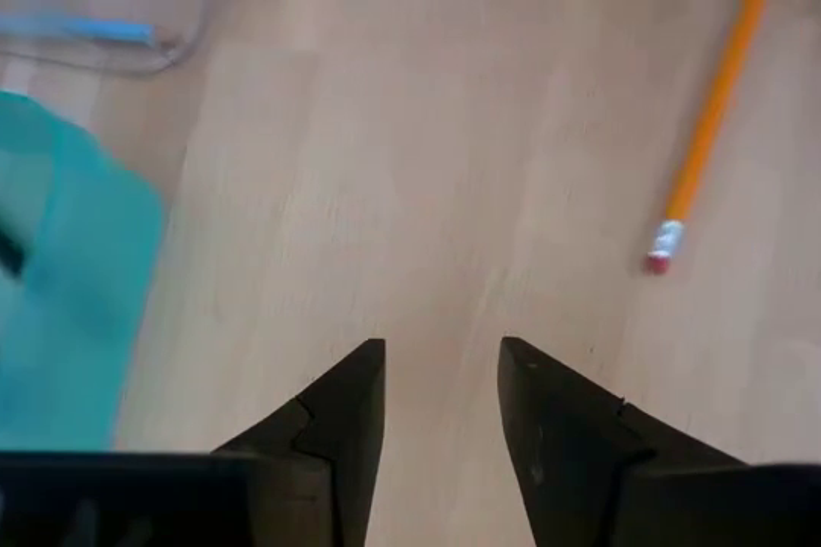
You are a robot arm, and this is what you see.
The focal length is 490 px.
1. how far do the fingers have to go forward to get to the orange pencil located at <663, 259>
About 79 mm.
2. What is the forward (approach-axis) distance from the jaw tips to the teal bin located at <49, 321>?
About 42 mm.
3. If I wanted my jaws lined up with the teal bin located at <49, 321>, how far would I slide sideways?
Left by 119 mm.
